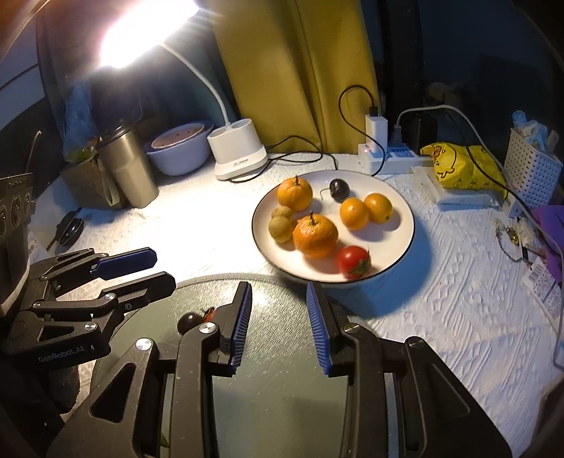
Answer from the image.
(1) I need the width of the large orange at column 314, row 235.
A) 37.3 centimetres
B) 4.3 centimetres
C) 8.9 centimetres
D) 18.2 centimetres
Solution: B
(2) Please tell me the depth of the large orange at column 314, row 235 as seen from the camera.
A) 19.5 centimetres
B) 31.4 centimetres
C) 50.6 centimetres
Solution: A
(3) What's the camera depth reading for the grey-green plate at column 282, row 405?
A) 6.0 centimetres
B) 25.3 centimetres
C) 2.9 centimetres
D) 12.3 centimetres
Solution: D
